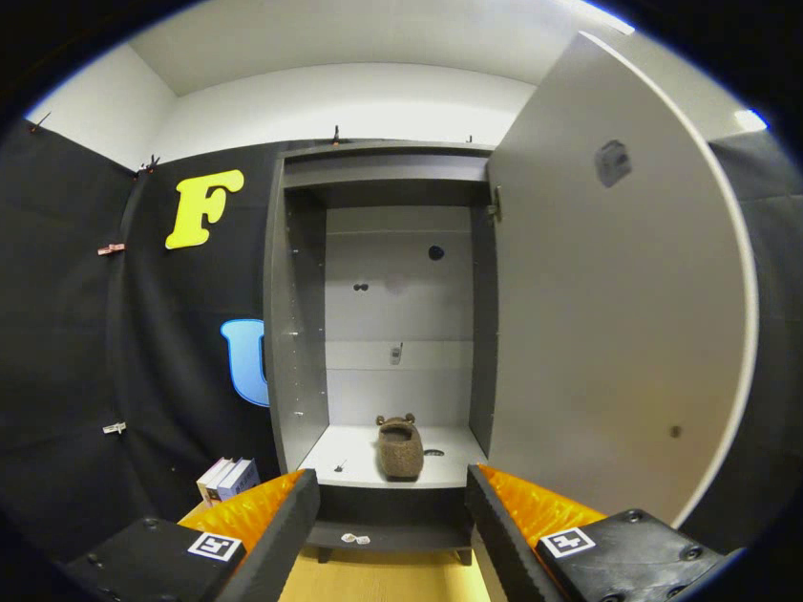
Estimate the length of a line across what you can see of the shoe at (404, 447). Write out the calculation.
Real span ≈ 8.0 cm
Endpoints: (375, 450), (422, 446)
Span in the image = √((422 - 375)² + (450 - 446)²) = 47 px
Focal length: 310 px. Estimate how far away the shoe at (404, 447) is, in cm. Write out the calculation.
Distance = focal length · real span / span in the image = 310 · 8.0 / 47 = 52.8 cm
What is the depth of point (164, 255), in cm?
77.9
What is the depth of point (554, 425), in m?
0.271
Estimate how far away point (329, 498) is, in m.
0.666
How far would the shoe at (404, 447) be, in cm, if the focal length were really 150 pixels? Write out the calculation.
Distance = focal length · real span / span in the image = 150 · 8.0 / 47 = 25.5 cm
